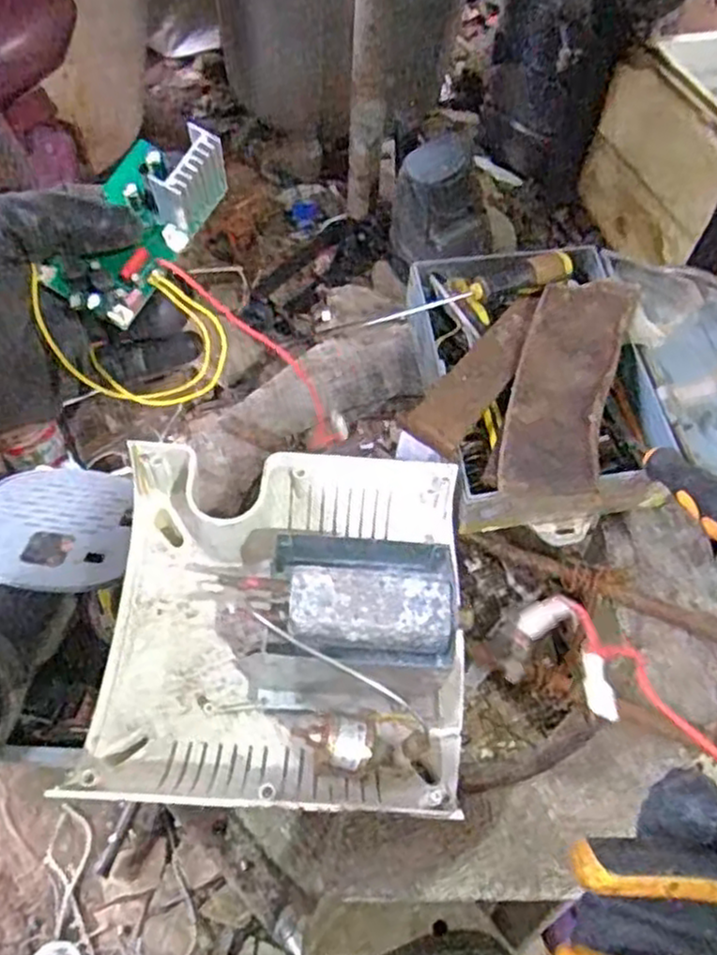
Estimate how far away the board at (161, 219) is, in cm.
33.7
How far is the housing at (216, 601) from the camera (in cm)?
43.8
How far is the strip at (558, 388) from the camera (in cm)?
50.9
